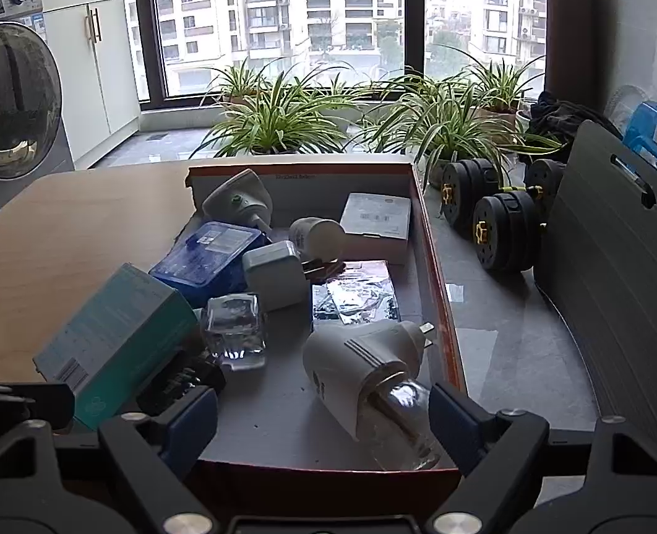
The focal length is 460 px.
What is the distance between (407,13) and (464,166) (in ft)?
3.259

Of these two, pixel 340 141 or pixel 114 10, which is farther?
pixel 114 10

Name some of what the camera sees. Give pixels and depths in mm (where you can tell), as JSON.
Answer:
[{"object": "orange-rimmed cardboard tray", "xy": [438, 281]}, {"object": "teal box", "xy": [116, 337]}, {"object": "clear cube", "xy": [235, 331]}, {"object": "grey folded chair", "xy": [648, 281], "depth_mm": 648}]

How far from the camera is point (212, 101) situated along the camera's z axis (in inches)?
84.59

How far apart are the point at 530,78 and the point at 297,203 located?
1696 millimetres

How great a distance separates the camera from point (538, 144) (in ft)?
4.702

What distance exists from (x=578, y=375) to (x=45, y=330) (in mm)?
937

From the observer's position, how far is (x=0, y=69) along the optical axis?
1041mm

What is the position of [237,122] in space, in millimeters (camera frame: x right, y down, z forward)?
(-361, -578, 1761)

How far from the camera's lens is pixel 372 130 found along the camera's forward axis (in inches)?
61.94

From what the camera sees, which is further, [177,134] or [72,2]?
[177,134]

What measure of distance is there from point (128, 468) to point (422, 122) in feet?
4.746

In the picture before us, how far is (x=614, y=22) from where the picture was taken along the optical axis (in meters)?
1.264

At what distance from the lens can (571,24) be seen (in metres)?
1.471

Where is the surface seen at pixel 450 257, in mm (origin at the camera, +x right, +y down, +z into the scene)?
(324, -27, 1202)

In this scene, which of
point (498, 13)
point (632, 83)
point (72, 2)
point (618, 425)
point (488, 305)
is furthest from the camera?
point (498, 13)

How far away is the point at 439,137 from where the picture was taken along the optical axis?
1.387m

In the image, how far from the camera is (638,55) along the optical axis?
114.7cm
